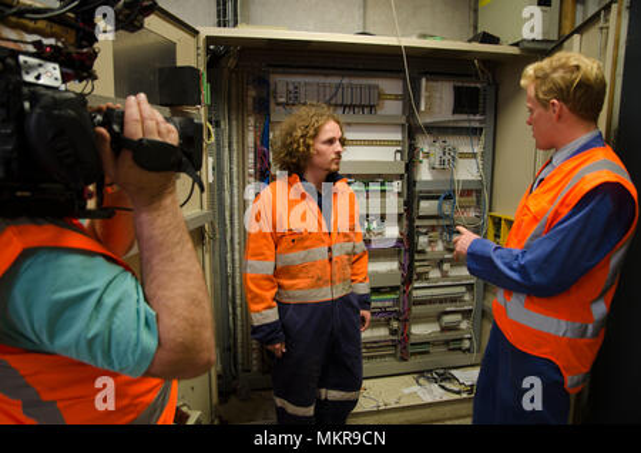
Find the distance between the orange hi-vis jacket seen at x=301, y=251 and the camera.
Options: 0.31 meters | 0.96 meters | 0.54 meters | 1.71 meters
Answer:
1.71 meters
How far apart, point to point, are the orange hi-vis jacket seen at x=301, y=251 and the spot at x=238, y=228?
Options: 0.83 meters | 0.47 meters
Answer:
0.83 meters
Is the separation between the blond man seen at x=309, y=272 and the camera under 3 meters?
Options: No | Yes
Answer:
Yes
Report the depth value at the camera handle grip.
Options: 1.33 meters | 0.82 meters | 2.18 meters
Answer:
0.82 meters
